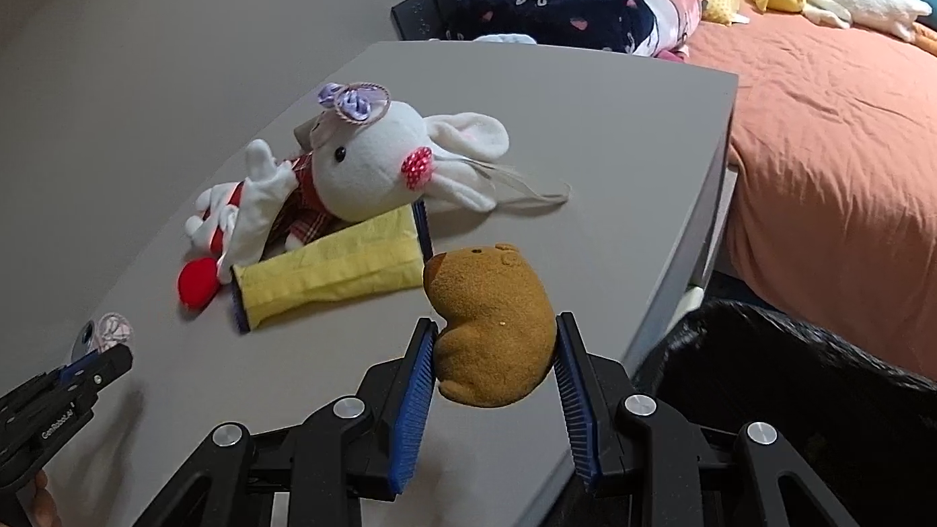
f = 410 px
Operator: Would a student be correct in claiming the camera is closer to the brown plush located at column 492, row 326 than to the white rabbit plush located at column 375, row 163?
Robot: yes
Operator: If two balls were rolled at equal speed straight from the camera, one to the white rabbit plush located at column 375, row 163 and one to the brown plush located at column 492, row 326, which object would be hit later, the brown plush located at column 492, row 326 or the white rabbit plush located at column 375, row 163?
Robot: the white rabbit plush
